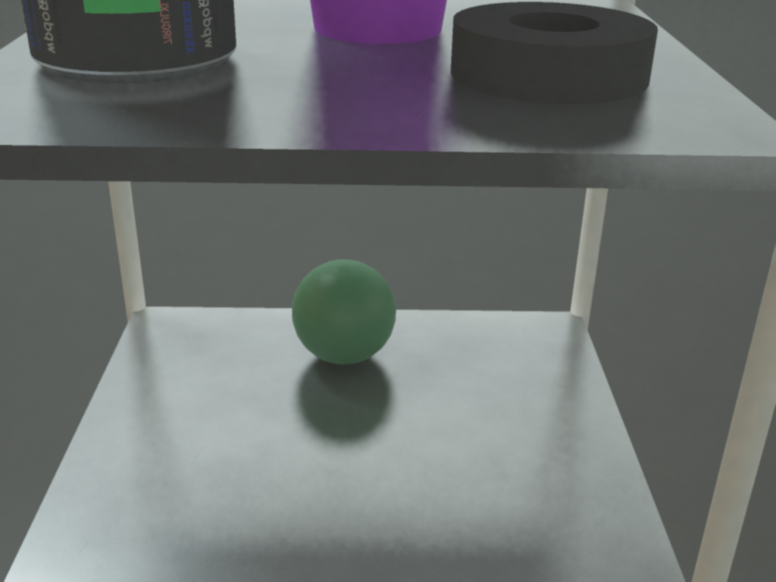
For this image, determine the depth of the point at (552, 342). Roughly is fine. Answer: 52 cm.
quick q: the point at (154, 330) under 40 cm from the cam? Answer: No.
Compute the depth of the ball near (343, 311) in camera coordinates. Roughly is fine. Answer: 46 cm.
